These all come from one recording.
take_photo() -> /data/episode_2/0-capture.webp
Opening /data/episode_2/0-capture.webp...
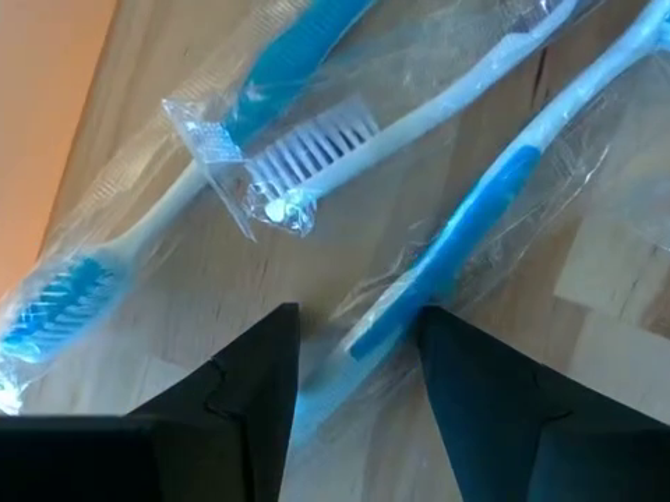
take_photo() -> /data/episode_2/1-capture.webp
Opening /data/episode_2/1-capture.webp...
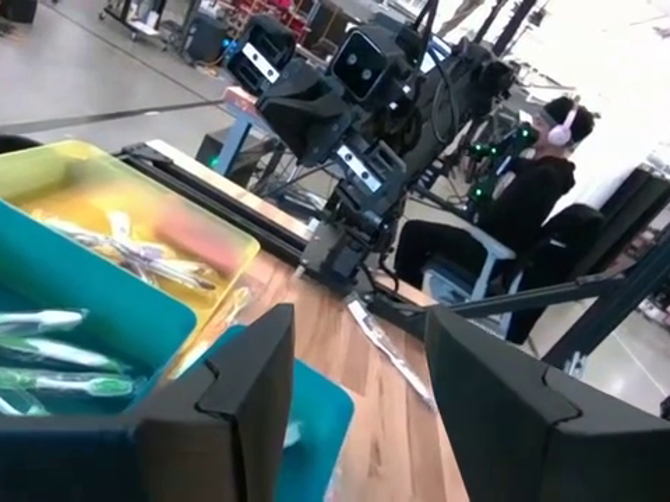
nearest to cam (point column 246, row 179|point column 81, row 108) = point column 246, row 179
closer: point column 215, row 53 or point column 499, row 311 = point column 499, row 311
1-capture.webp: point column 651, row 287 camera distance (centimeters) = 61.9
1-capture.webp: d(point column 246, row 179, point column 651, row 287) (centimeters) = 206.5
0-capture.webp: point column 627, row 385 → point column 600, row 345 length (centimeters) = 1.2
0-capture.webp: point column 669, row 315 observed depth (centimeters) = 10.9
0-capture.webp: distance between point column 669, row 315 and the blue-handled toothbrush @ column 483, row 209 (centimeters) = 5.3
